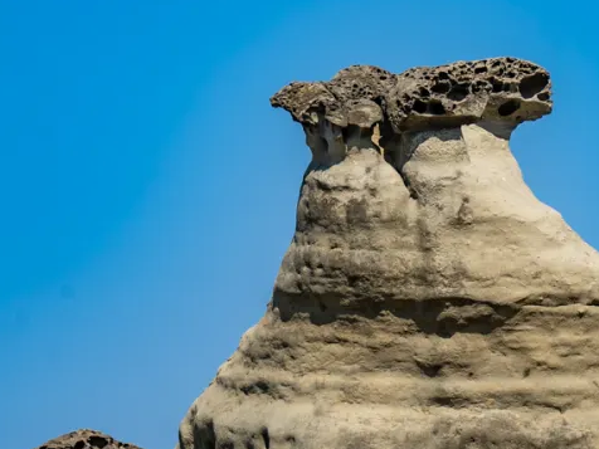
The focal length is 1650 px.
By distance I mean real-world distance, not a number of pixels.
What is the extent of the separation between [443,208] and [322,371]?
5.65 ft

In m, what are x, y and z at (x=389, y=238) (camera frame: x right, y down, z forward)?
(0.76, 0.12, 13.86)

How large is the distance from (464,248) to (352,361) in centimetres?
134

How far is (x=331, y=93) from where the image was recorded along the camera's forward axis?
1472cm

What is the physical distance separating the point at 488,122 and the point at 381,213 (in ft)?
4.32

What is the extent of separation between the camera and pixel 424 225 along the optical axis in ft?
45.1

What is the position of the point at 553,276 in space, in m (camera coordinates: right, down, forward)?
(2.07, 0.42, 13.39)

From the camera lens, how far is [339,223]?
14.2 m

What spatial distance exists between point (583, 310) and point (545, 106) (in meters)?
2.06

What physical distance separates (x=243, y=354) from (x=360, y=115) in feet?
8.18

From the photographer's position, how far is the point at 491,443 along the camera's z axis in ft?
43.0

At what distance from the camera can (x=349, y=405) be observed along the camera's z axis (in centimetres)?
1352

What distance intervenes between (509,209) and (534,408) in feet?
5.50

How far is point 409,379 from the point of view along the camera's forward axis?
13524mm

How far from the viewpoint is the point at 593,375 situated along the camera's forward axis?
13.3m

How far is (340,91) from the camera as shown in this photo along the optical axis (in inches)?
577

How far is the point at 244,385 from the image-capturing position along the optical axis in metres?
14.8

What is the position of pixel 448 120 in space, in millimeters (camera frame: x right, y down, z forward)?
(1282, -899, 14172)
